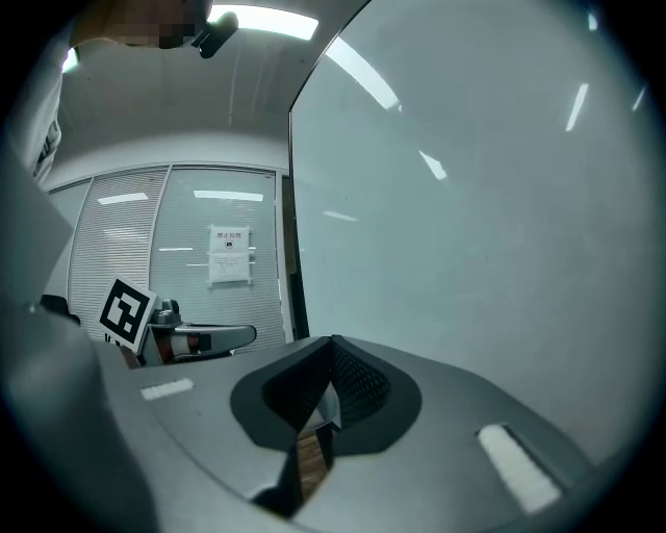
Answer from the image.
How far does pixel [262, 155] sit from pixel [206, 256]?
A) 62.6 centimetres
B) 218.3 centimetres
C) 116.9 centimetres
C)
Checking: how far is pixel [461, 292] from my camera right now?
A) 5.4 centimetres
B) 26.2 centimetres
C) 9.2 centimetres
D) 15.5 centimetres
C)
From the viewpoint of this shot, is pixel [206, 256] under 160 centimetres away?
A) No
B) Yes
B)
